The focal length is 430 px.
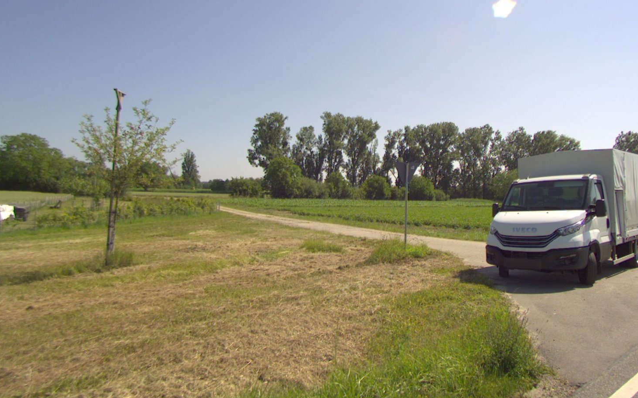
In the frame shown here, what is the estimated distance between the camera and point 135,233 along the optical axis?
21.8 m

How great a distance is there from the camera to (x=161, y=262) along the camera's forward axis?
39.4 ft

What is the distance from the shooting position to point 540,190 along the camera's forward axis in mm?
10412

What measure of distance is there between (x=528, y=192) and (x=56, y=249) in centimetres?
1562

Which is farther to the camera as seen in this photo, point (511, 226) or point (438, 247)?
point (438, 247)

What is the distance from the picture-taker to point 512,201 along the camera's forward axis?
1006 cm

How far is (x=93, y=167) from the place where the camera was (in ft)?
34.5

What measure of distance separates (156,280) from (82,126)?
3803 millimetres

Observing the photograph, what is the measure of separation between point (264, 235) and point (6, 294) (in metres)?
12.8

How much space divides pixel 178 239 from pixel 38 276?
981 cm

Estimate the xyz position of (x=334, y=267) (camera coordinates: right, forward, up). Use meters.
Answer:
(0.37, 10.50, -1.61)

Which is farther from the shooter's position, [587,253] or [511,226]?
[511,226]

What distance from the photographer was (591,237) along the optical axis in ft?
27.1

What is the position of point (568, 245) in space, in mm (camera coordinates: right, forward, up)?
(4720, 8094, -847)

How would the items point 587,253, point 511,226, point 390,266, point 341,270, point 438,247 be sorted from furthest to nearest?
point 438,247, point 390,266, point 341,270, point 511,226, point 587,253

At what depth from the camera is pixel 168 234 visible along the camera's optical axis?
837 inches

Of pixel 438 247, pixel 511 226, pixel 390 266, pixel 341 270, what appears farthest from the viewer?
pixel 438 247

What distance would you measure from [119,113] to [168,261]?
4.07 metres

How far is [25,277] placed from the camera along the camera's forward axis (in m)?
10.00

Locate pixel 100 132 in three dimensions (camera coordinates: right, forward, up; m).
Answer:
(-4.93, 9.96, 1.44)

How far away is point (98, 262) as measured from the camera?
34.8 ft

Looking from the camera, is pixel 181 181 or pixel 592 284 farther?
pixel 181 181

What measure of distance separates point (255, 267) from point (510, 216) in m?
6.09
